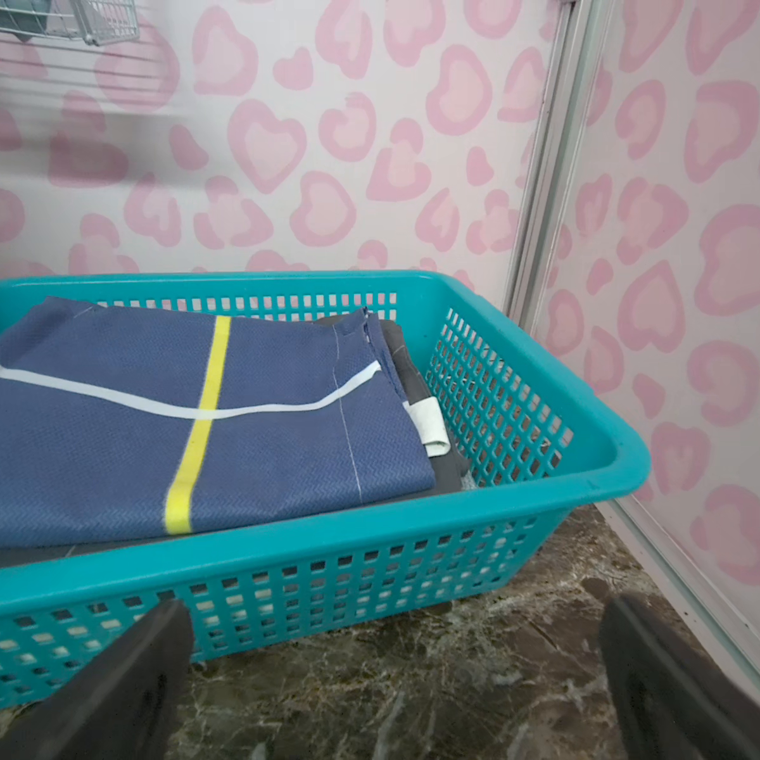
**Could you tell me how far to the left or right the pillowcase is from the fingers?**
12.3 centimetres left or so.

**How far must I push the gripper forward so the fingertips line up with the basket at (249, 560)?**
Looks like 3.2 centimetres.

**Tell me whether the jaws would still fall short of the pillowcase once pushed 20 centimetres along their axis. (yes/no)**
no

**so is the basket left of the tool tip or what
(yes/no)**
yes

